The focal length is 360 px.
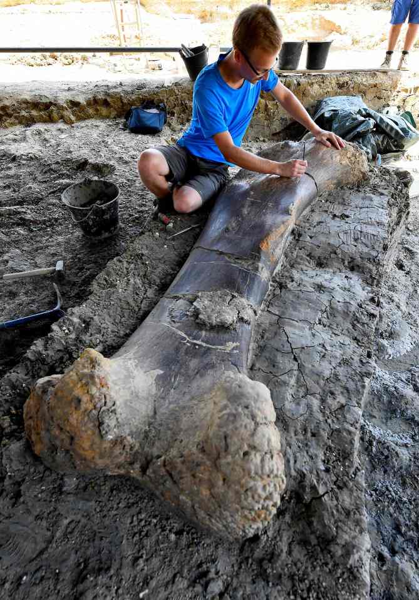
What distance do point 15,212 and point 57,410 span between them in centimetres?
237

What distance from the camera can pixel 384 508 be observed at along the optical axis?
1279 mm

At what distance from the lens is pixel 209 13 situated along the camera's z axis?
496 inches

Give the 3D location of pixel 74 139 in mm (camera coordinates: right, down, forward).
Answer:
(-1489, -1780, 3959)

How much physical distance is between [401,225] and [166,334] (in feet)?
7.09

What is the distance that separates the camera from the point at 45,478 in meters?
1.13

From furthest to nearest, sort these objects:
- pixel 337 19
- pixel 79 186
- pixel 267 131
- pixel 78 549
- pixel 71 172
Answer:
pixel 337 19 → pixel 267 131 → pixel 71 172 → pixel 79 186 → pixel 78 549

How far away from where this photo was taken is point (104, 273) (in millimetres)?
1932

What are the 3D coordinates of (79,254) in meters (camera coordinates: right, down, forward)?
(-0.93, -0.32, 2.55)

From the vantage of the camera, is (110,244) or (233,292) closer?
(233,292)

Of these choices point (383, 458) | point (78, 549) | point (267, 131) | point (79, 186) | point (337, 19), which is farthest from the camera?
point (337, 19)

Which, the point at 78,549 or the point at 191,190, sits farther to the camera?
the point at 191,190

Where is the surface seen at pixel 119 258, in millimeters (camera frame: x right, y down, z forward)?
(-507, -237, 2025)

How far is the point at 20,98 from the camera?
14.3ft

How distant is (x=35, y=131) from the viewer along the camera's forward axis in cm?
411

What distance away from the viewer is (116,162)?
346 cm

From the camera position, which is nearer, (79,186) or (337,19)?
(79,186)

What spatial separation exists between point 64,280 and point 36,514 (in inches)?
60.8

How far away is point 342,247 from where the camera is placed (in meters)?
2.16

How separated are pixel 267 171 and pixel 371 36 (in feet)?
39.1

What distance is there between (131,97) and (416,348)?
430 centimetres

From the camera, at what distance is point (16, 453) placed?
117cm

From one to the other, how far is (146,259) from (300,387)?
1102 mm
